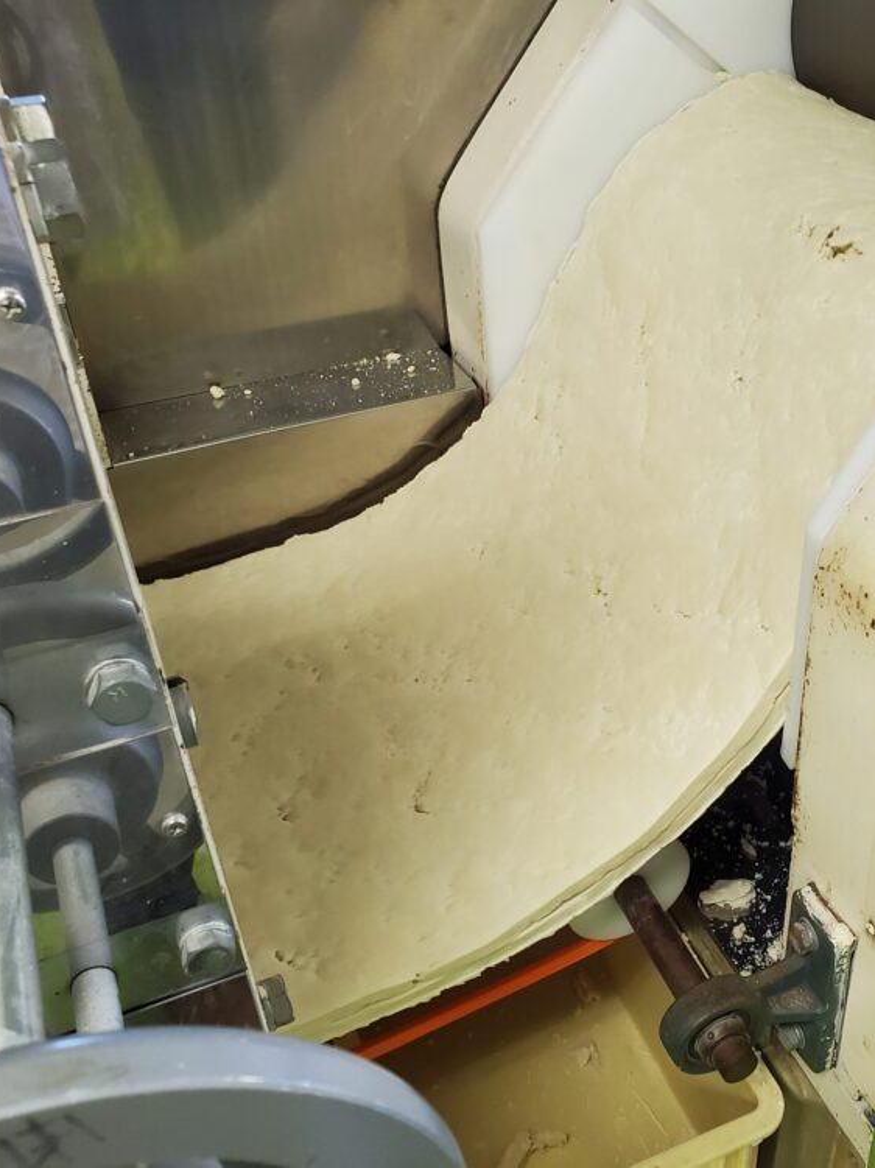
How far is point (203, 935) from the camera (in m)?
0.47
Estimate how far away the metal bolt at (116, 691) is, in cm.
39.5
